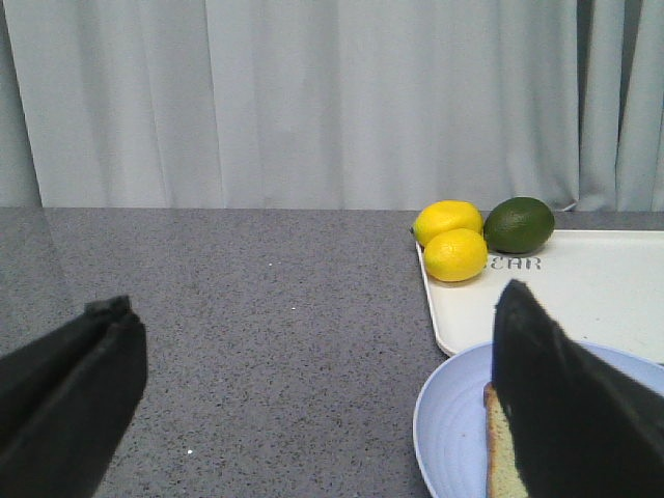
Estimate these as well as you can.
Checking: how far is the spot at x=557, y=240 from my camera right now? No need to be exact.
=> 26 in
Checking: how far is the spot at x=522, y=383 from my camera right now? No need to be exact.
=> 4 in
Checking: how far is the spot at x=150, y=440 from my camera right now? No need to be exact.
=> 15 in
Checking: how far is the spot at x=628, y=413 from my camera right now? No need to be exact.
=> 3 in
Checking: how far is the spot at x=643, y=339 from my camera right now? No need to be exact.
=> 19 in
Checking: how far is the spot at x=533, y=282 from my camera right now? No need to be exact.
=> 22 in
